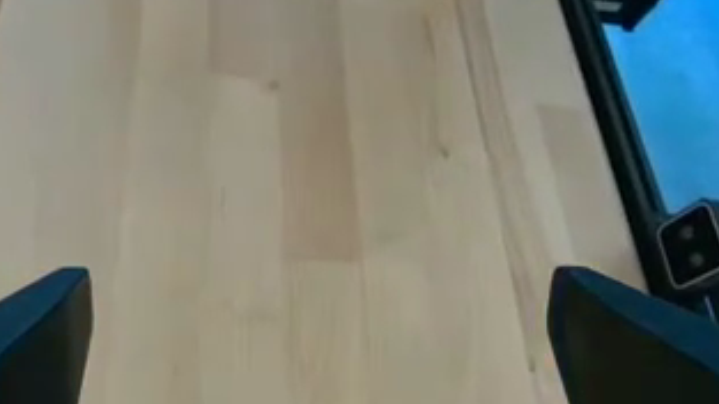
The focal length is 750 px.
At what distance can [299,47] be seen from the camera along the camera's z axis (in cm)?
51.5

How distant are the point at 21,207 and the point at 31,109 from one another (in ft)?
0.226

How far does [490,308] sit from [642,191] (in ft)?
0.504

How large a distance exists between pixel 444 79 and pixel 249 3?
149 millimetres

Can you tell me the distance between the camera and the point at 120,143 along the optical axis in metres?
0.433

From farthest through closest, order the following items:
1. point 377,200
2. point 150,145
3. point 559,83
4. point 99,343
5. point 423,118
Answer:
1. point 559,83
2. point 423,118
3. point 377,200
4. point 150,145
5. point 99,343

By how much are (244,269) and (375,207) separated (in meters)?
0.095

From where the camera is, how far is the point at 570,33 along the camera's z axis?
61.8 cm

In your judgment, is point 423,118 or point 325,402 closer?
point 325,402

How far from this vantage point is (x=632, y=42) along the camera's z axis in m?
1.976

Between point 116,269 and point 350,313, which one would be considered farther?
point 350,313

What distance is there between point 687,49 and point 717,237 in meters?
1.735

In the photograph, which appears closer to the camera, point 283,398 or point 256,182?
point 283,398

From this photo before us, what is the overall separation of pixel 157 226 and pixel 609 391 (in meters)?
0.350

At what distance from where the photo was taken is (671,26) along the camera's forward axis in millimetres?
2058

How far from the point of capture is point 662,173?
176.8 cm

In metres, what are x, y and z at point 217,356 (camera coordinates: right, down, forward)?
(-0.076, 0.081, 0.388)

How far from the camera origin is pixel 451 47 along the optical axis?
0.560m

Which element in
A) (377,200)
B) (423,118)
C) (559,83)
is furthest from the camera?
(559,83)

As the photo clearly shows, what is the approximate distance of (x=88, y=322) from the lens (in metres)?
0.103

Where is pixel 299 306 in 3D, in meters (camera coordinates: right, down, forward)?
(-0.035, 0.058, 0.418)

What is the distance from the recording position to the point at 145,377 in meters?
0.371

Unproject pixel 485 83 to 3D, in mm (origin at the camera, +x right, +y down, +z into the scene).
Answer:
(88, -85, 550)
